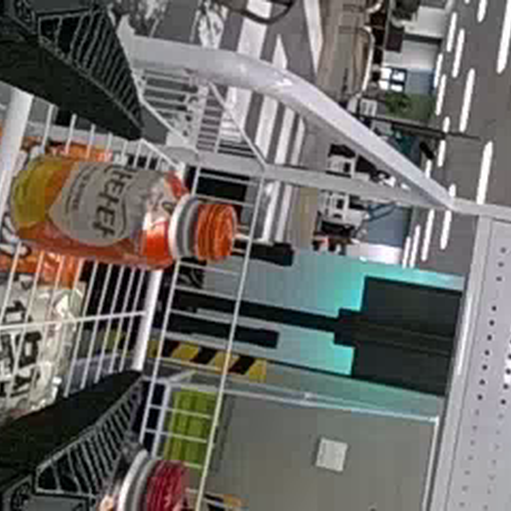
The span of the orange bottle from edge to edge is 2.3 inches.
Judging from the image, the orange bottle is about 5.4 inches long.
